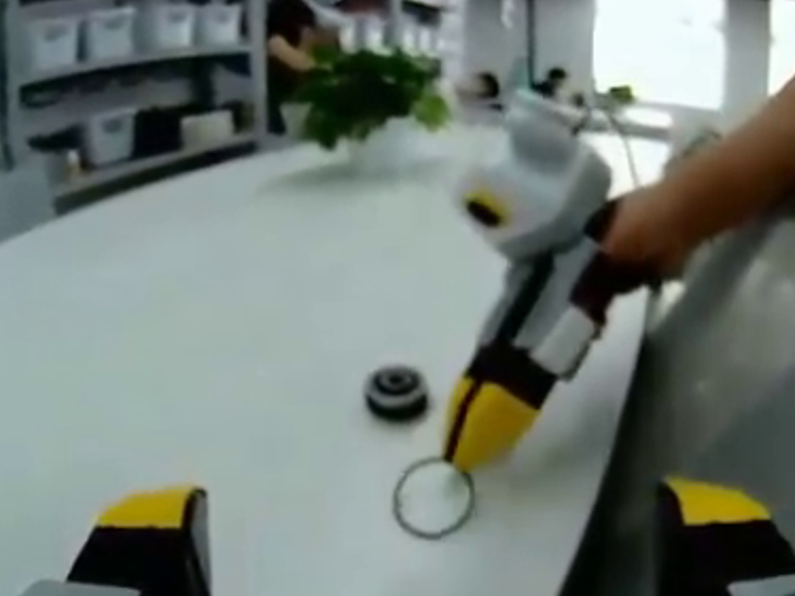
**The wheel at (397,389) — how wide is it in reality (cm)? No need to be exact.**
4 cm

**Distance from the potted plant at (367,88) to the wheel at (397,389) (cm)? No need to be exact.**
72 cm

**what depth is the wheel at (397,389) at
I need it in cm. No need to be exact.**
29 cm

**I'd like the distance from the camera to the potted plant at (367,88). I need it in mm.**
841 mm

